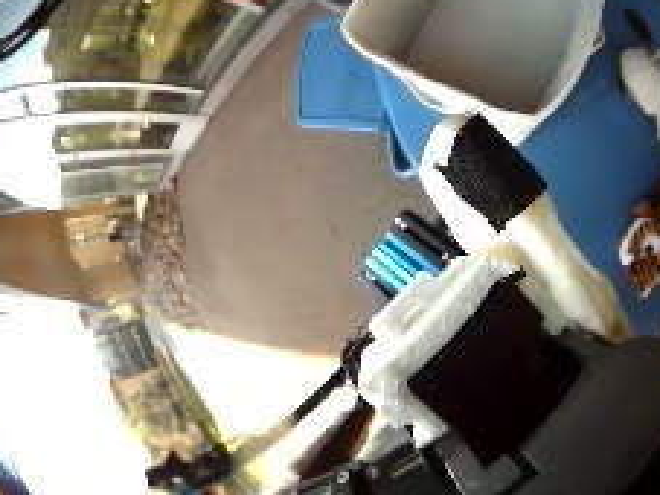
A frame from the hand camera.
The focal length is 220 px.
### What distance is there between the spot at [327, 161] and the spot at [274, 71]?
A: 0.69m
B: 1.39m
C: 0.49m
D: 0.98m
D

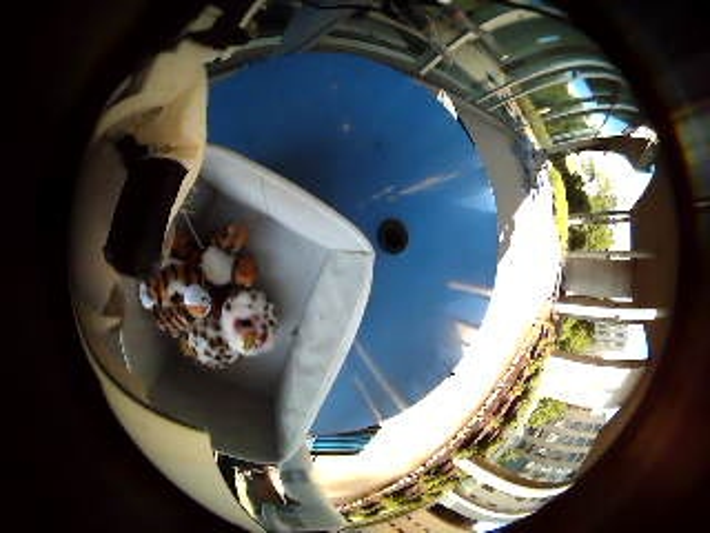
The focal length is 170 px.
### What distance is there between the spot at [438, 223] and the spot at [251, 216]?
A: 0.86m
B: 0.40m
B

